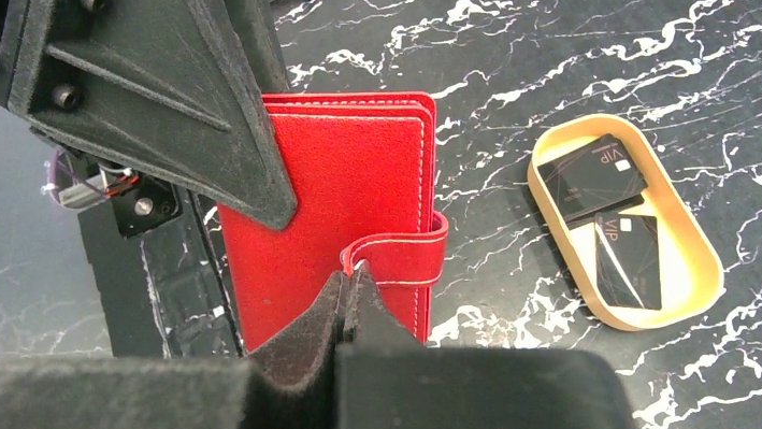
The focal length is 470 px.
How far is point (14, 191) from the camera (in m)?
0.534
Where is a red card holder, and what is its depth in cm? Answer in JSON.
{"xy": [353, 138], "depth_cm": 14.1}
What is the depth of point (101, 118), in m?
0.138
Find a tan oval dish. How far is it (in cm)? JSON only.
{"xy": [688, 259], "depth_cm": 39.9}
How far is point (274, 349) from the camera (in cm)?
8.3
